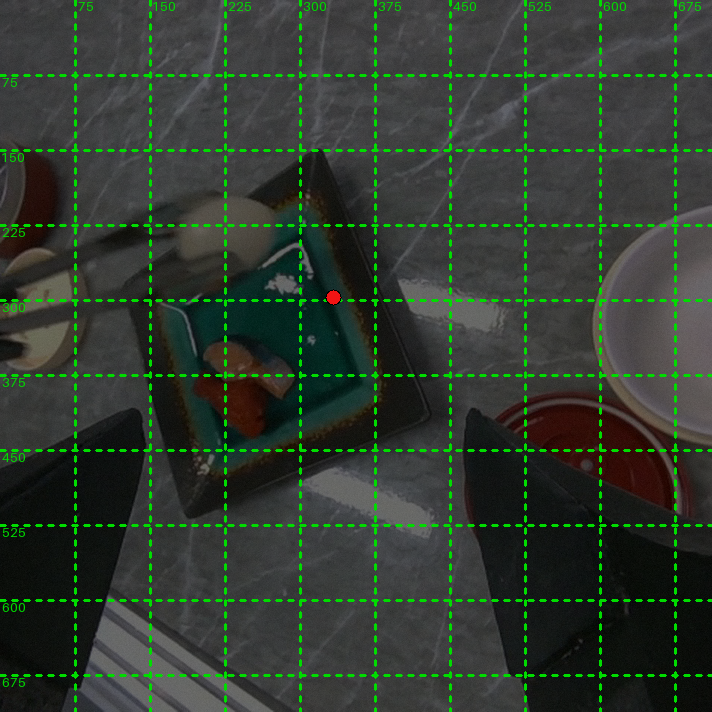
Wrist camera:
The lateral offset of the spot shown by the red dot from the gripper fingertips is 12 mm to the right.
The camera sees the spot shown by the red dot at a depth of 410 mm.
